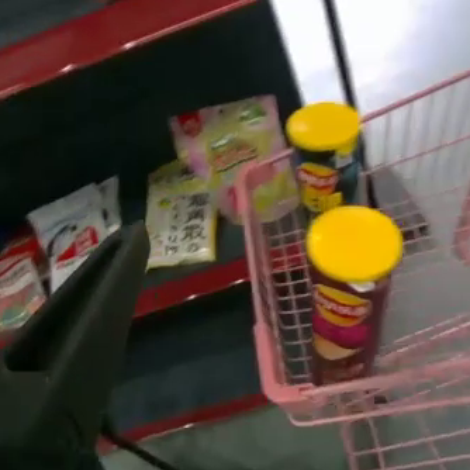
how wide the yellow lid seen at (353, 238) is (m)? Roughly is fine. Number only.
0.07
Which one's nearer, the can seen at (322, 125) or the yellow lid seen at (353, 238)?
yellow lid
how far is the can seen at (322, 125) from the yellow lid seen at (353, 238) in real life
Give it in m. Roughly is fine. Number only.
0.15
